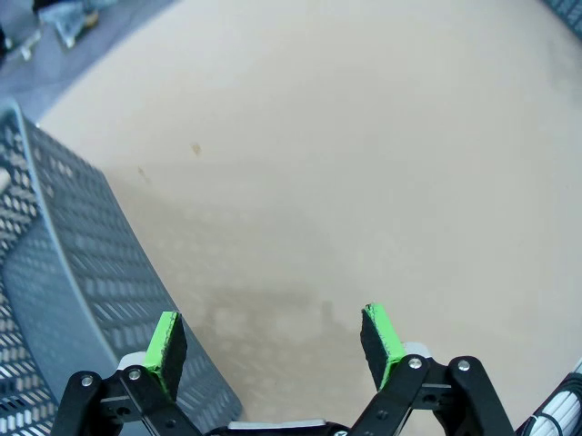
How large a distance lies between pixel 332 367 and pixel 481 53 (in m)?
0.34

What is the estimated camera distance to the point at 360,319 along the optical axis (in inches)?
10.03

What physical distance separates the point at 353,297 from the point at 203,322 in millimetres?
127

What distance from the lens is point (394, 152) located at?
0.894 feet

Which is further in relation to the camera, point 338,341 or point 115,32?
point 115,32

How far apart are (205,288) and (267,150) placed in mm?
130

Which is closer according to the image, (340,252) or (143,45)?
(340,252)

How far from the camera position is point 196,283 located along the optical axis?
0.27 m

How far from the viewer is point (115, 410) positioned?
0.273ft

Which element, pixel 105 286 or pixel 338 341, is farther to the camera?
pixel 338 341

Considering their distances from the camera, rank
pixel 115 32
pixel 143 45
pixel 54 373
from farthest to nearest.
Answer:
pixel 115 32
pixel 143 45
pixel 54 373

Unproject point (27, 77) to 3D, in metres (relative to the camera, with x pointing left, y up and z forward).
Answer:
(1.652, 0.889, 1.446)

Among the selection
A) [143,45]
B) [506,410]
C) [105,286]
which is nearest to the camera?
[105,286]

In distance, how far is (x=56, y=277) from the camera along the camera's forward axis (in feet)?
0.91

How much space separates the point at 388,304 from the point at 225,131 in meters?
0.21

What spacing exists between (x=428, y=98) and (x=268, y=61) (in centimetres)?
15.7

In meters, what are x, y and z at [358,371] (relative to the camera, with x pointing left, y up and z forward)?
(-0.055, -0.125, 0.248)

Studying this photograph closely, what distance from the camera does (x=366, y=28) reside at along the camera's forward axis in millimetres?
294

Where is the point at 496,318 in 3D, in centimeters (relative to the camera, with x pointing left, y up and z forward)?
(-18.1, -8.7, 24.2)

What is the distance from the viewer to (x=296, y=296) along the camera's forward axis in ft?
0.86

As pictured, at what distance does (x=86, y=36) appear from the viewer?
1.43 m

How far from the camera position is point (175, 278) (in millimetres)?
274

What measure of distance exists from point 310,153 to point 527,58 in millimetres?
285
